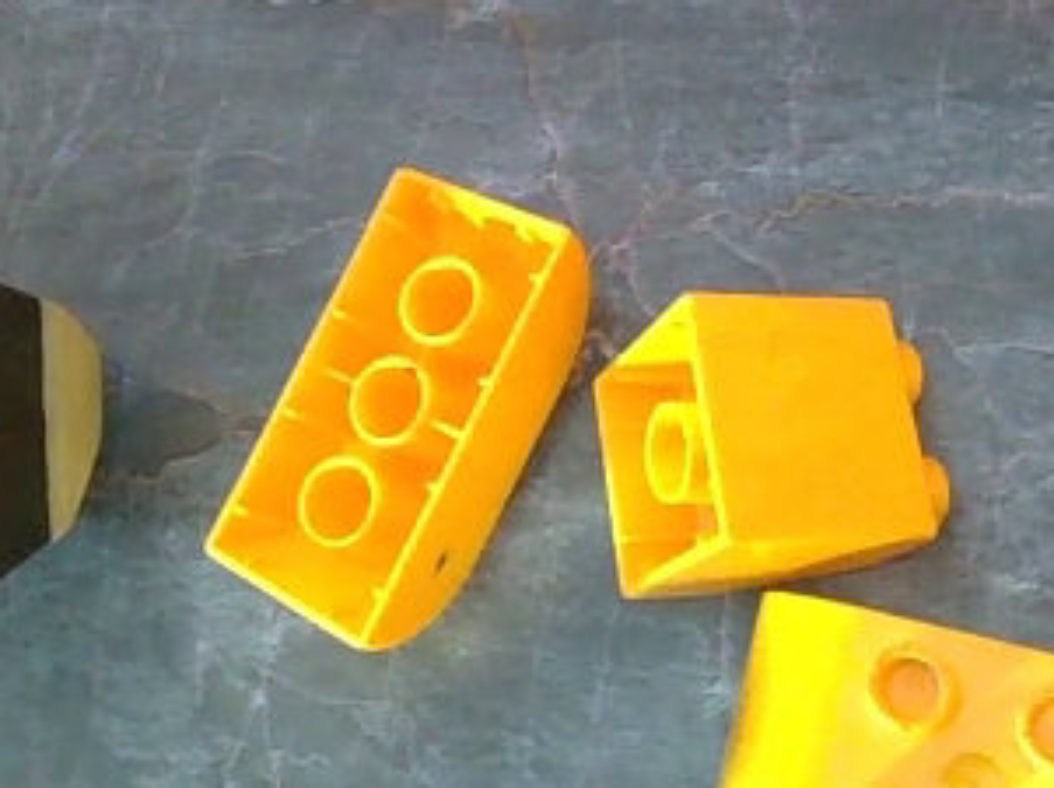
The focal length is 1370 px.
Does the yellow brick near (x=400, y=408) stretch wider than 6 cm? Nope
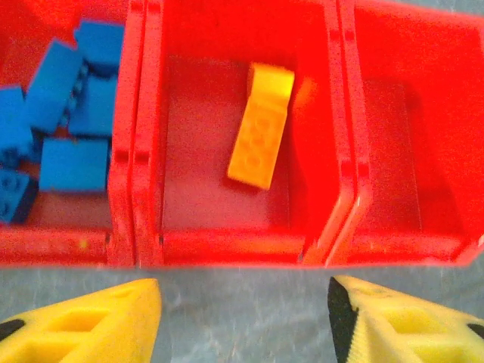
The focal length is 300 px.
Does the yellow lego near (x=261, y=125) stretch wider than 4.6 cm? Nope
